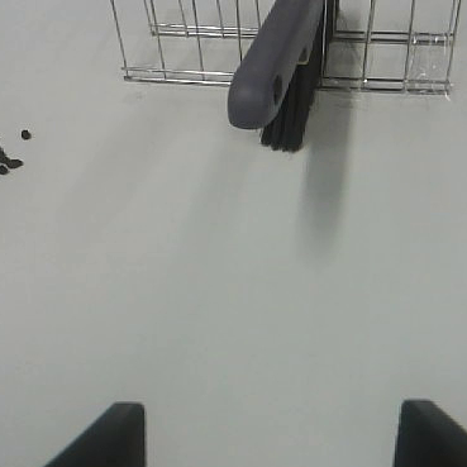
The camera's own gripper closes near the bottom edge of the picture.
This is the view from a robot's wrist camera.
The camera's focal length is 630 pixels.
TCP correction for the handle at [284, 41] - Right 16 millimeters; up 71 millimeters.
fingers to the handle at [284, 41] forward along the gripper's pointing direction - 312 millimeters.
